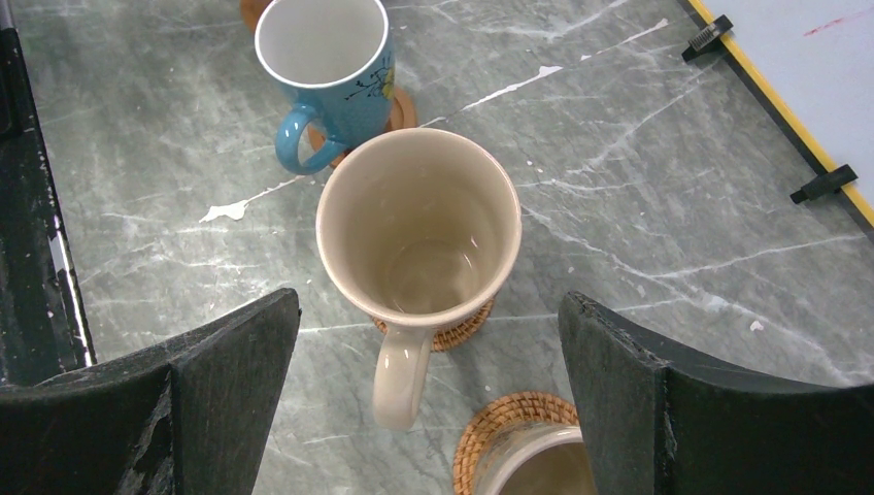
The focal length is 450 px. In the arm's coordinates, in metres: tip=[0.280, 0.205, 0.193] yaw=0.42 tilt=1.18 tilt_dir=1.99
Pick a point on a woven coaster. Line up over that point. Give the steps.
Woven coaster: at (526, 406)
Spot straight below the gripper: (432, 318)
Offset right in the picture ≈ 0.060 m
Offset up in the picture ≈ -0.040 m
Picture right, in the arm's axes = (cos(yaw), sin(yaw)) = (cos(0.42), sin(0.42)) = (0.913, 0.408)
Picture up, in the arm's axes = (-sin(yaw), cos(yaw)) = (-0.408, 0.913)
Move = offset right * picture right + offset up * picture up = 0.060 * (0.913, 0.408) + (-0.040) * (-0.408, 0.913) = (0.071, -0.012) m
Goal = tip + move = (0.280, 0.205) + (0.071, -0.012) = (0.351, 0.193) m
Length of the move = sqrt(0.071^2 + (-0.012)^2) = 0.072 m
Already lined up (within 0.02 m)? 0.072 >= 0.02, so no
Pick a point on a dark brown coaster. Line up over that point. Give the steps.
Dark brown coaster: at (405, 105)
Spot straight below the gripper: (432, 318)
Offset right in the picture ≈ -0.029 m
Offset up in the picture ≈ 0.200 m
Picture right, in the arm's axes = (cos(yaw), sin(yaw)) = (cos(0.42), sin(0.42)) = (0.913, 0.408)
Picture up, in the arm's axes = (-sin(yaw), cos(yaw)) = (-0.408, 0.913)
Move = offset right * picture right + offset up * picture up = -0.029 * (0.913, 0.408) + 0.200 * (-0.408, 0.913) = (-0.108, 0.171) m
Goal = tip + move = (0.280, 0.205) + (-0.108, 0.171) = (0.172, 0.376) m
Length of the move = sqrt((-0.108)^2 + 0.171^2) = 0.202 m
Already lined up (within 0.02 m)? 0.202 >= 0.02, so no
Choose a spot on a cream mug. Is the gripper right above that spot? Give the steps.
Cream mug: at (416, 213)
Spot straight below the gripper: (432, 318)
Offset right in the picture ≈ -0.013 m
Offset up in the picture ≈ 0.076 m
Picture right, in the arm's axes = (cos(yaw), sin(yaw)) = (cos(0.42), sin(0.42)) = (0.913, 0.408)
Picture up, in the arm's axes = (-sin(yaw), cos(yaw)) = (-0.408, 0.913)
Move = offset right * picture right + offset up * picture up = -0.013 * (0.913, 0.408) + 0.076 * (-0.408, 0.913) = (-0.043, 0.064) m
Goal = tip + move = (0.280, 0.205) + (-0.043, 0.064) = (0.237, 0.269) m
Length of the move = sqrt((-0.043)^2 + 0.064^2) = 0.077 m
Lined up (within 0.02 m)? 0.077 >= 0.02, so no
